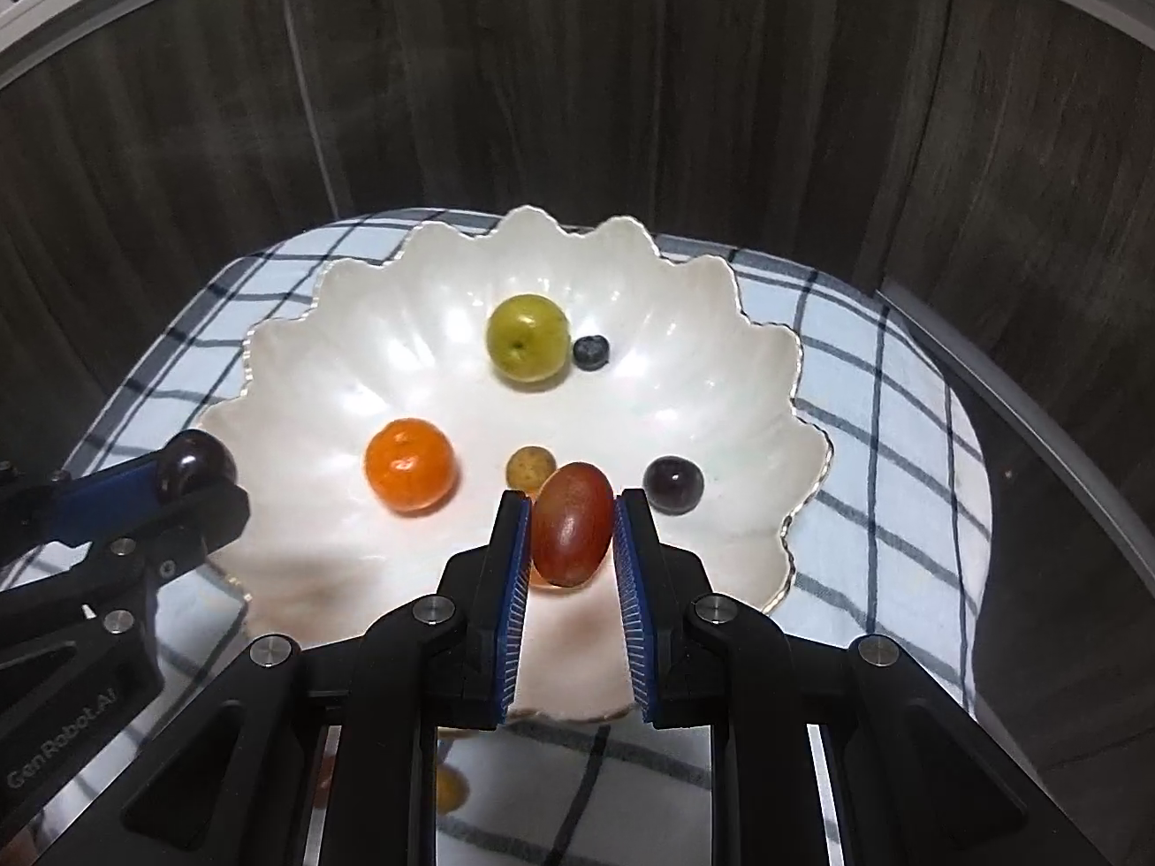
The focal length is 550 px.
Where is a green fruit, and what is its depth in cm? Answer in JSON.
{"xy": [527, 334], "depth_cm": 28.7}
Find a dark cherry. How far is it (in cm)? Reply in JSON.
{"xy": [674, 485], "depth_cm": 23.8}
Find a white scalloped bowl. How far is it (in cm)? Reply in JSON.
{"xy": [698, 382], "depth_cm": 28.4}
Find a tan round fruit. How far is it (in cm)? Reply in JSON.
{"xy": [531, 466], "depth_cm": 24.4}
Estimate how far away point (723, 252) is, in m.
0.399
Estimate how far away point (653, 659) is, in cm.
7.1
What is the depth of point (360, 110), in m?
0.514
